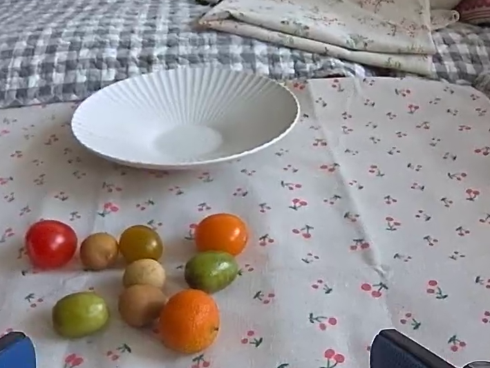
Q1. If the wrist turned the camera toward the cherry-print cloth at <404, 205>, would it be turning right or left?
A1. right

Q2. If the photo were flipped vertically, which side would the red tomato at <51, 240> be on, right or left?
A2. left

